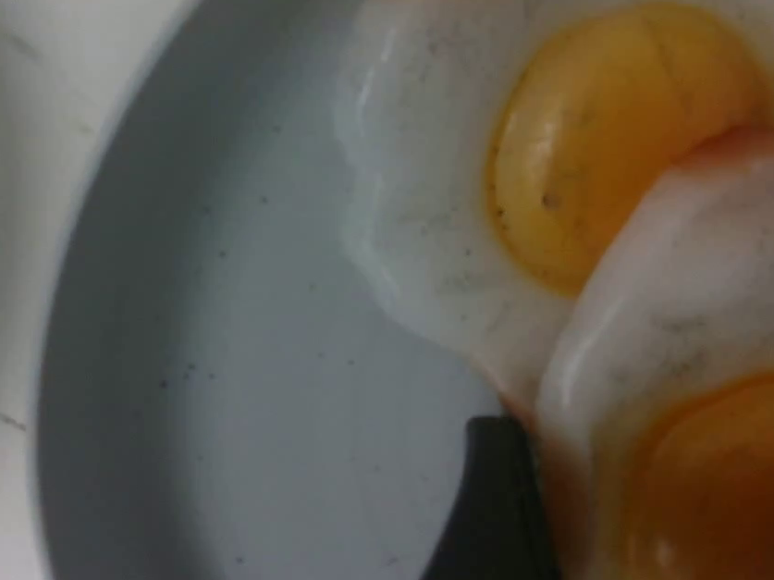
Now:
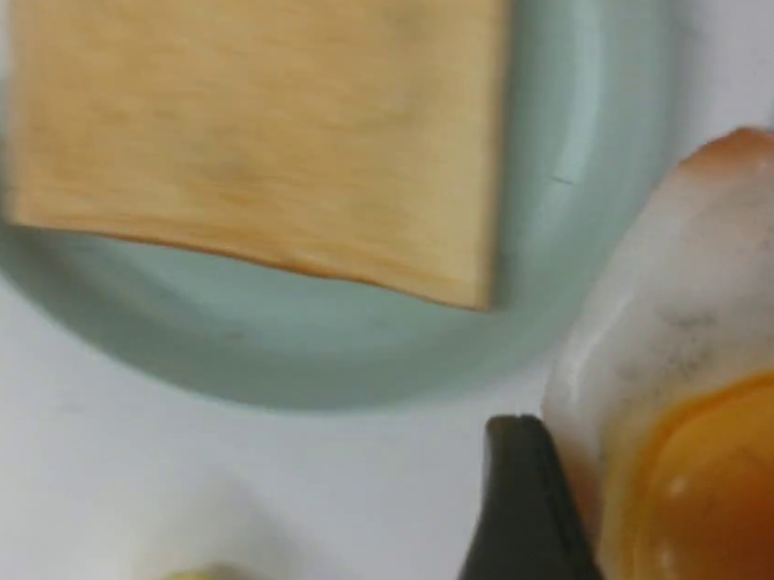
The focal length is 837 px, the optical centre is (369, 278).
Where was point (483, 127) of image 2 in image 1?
out of view
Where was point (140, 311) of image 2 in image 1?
out of view
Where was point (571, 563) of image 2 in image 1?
on the gripper
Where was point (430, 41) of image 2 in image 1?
out of view
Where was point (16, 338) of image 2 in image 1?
out of view
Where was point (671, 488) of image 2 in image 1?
moved
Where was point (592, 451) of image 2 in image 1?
moved
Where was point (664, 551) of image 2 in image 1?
moved
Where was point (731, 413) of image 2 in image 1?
moved
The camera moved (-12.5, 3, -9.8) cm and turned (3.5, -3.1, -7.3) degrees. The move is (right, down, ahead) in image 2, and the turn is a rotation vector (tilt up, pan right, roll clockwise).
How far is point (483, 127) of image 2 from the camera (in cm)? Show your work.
In image 1: out of view, so can't triangulate
Depth ≈ 20.1 cm
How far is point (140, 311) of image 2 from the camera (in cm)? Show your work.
In image 1: out of view, so can't triangulate
Depth ≈ 22.6 cm
